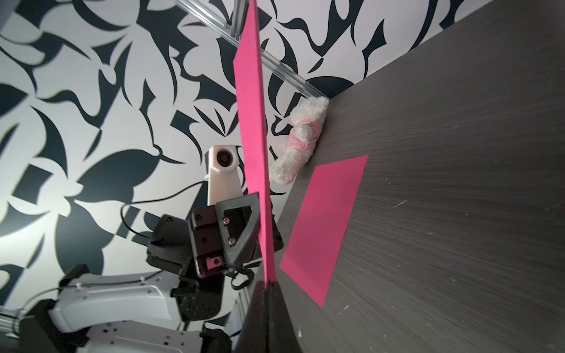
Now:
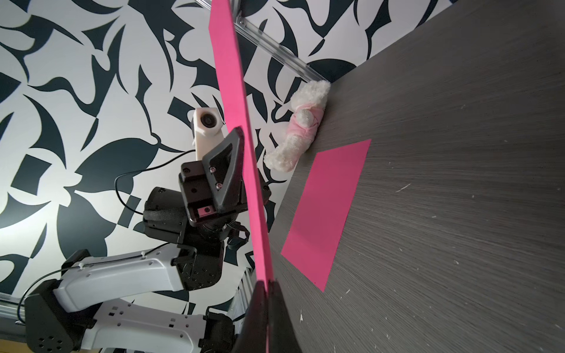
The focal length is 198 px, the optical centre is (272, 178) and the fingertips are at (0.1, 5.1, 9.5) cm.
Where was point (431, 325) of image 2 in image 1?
[429, 344]
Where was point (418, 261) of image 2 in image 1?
[415, 277]
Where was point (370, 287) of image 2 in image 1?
[368, 303]
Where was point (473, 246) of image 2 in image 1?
[468, 263]
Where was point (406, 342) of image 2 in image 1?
out of view
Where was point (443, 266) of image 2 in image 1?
[439, 283]
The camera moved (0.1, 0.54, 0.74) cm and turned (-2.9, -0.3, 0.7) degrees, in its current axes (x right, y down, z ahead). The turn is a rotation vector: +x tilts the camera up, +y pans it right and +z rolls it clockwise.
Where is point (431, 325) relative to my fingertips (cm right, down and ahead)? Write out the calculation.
In image 1: (429, 344)
Lens distortion: small
Without the rotation = (429, 344) rotated by (2.9, 0.3, -0.7) degrees = (426, 326)
Parallax in x = 426 - 431 = -5 px, too small to triangulate
Depth by eye ≈ 20.8 cm
Right of the camera ≈ 16.8 cm
Down from the camera ≈ 14.5 cm
From the fingertips = (right, down, depth) - fingertips = (16.8, 14.5, 20.8) - (0.1, 5.1, 9.5) = (16.7, 9.4, 11.3) cm
Between the fingers? no
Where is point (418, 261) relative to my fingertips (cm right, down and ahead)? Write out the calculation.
In image 1: (415, 277)
Lens distortion: small
Without the rotation = (415, 277) rotated by (2.9, 0.3, -0.7) degrees = (414, 263)
Parallax in x = 414 - 418 = -4 px, too small to triangulate
Depth by eye ≈ 24.1 cm
Right of the camera ≈ 17.9 cm
Down from the camera ≈ 9.5 cm
From the fingertips = (right, down, depth) - fingertips = (17.9, 9.5, 24.1) - (0.1, 5.1, 9.5) = (17.8, 4.4, 14.6) cm
Between the fingers? no
